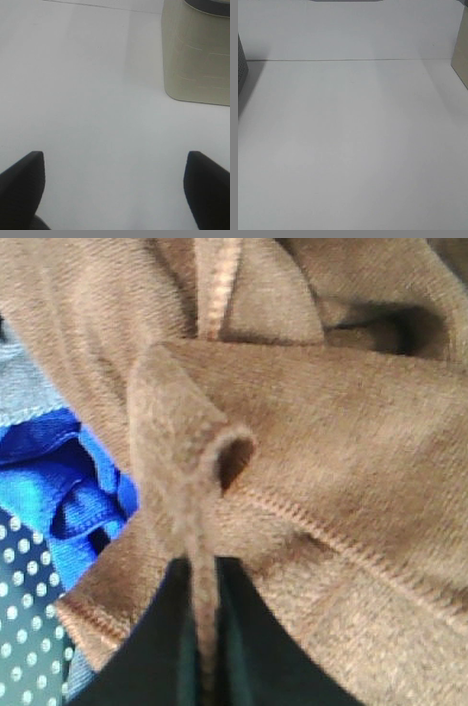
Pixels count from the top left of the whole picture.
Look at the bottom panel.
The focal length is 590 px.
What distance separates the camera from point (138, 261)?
167mm

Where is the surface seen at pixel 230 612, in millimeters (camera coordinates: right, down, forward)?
(-1, 22, 94)

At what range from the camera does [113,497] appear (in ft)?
0.809

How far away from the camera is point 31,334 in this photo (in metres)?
0.180

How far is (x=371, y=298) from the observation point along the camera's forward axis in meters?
0.164

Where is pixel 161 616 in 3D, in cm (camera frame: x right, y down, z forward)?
(-1.1, 2.3, 9.3)

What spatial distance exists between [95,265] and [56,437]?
9.6 centimetres

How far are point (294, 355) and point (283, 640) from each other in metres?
0.088

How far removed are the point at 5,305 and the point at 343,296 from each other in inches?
4.04

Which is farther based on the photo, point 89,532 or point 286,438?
point 89,532

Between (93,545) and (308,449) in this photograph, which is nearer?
(308,449)

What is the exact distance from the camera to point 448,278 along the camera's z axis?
16.1 centimetres

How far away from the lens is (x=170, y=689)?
0.073 meters

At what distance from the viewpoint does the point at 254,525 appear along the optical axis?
167 mm

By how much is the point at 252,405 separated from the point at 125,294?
0.053 m

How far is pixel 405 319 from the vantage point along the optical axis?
168 millimetres

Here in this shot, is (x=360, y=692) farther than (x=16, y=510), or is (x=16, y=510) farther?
(x=16, y=510)

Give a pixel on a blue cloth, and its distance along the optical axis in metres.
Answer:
[50, 466], 0.241 metres
